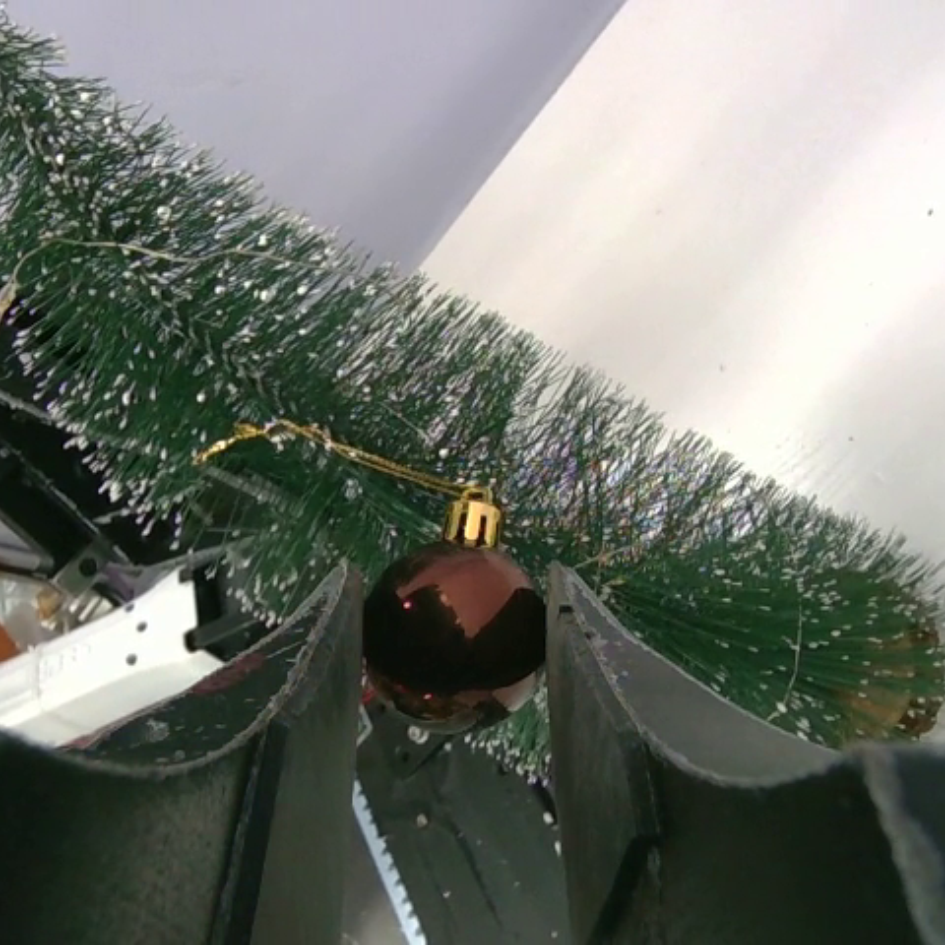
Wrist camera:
Suppose the dark red bauble gets packed so it sits right over the tree. In the photo, does the dark red bauble move left or right? Answer: left
If the robot turned its wrist camera as little as possible so that the tree ended up dead centre, would it turn right or left? Answer: left
Using the usual image convention with the origin at the top-left corner, which has a greater row index: the tree or the dark red bauble? Answer: the dark red bauble
With y measured upward from the image's bottom edge, which of the tree or the dark red bauble comes first when sorting by y ascending? Answer: the dark red bauble
